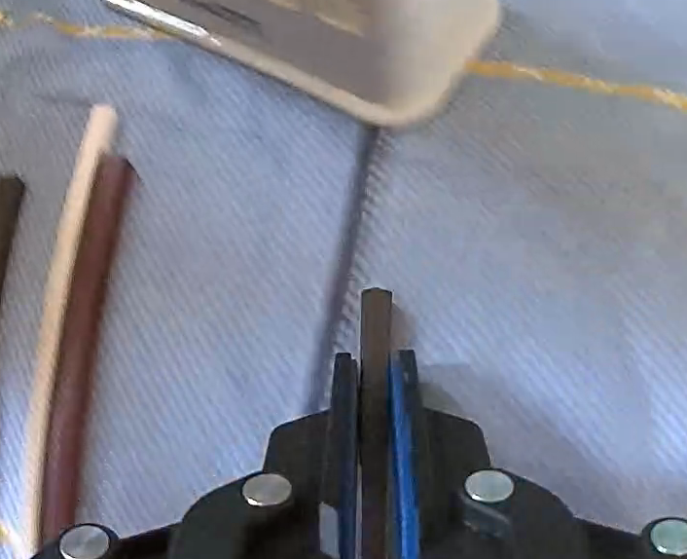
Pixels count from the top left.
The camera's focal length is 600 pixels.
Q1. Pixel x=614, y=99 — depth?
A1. ~150mm

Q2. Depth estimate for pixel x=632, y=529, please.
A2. ~113mm

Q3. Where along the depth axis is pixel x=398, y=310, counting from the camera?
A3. ~137mm

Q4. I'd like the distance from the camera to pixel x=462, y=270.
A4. ~139mm

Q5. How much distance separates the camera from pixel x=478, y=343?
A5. ~132mm

